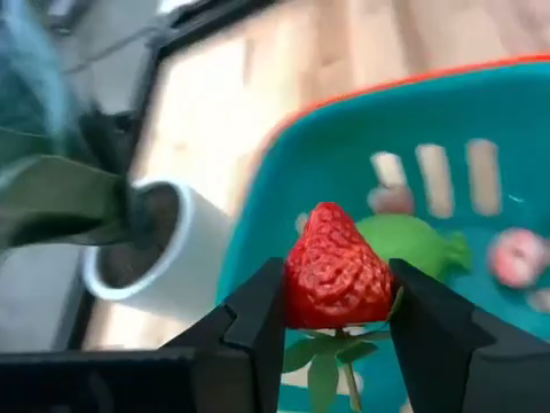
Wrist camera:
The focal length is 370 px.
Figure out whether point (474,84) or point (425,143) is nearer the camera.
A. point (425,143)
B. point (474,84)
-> B
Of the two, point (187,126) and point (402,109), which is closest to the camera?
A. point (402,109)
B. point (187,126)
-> A
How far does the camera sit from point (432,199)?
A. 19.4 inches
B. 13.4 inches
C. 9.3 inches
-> C
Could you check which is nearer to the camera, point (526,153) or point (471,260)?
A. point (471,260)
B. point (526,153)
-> B
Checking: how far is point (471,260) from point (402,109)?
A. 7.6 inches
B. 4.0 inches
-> B
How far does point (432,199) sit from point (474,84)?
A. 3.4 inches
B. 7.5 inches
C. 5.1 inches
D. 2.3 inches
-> A
